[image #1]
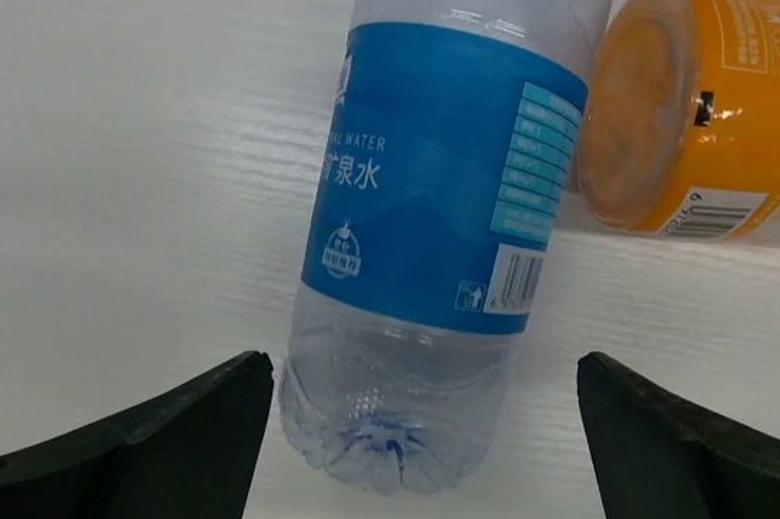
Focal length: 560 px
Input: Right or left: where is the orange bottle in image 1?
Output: right
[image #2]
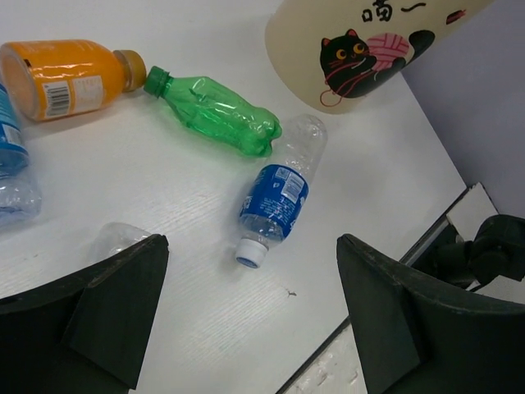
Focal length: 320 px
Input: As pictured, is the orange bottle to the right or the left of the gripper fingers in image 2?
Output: left
